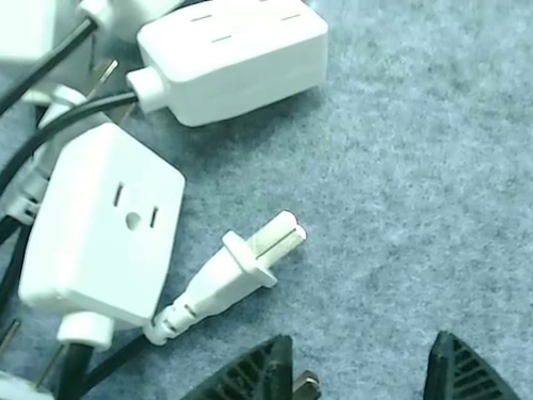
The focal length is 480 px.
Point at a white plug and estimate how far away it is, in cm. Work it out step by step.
Pixel: (223, 59)
Edges: (132, 88), (325, 23)
Size in pixels = sqrt((325 - 132)^2 + (88 - 23)^2) = 204 px
Physical size ≈ 5.6 cm
Depth = focal length * physical size / size in pixels = 480 * 5.6 / 204 = 13.2 cm
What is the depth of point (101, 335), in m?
0.112
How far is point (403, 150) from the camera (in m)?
0.158
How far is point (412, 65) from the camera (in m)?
0.163
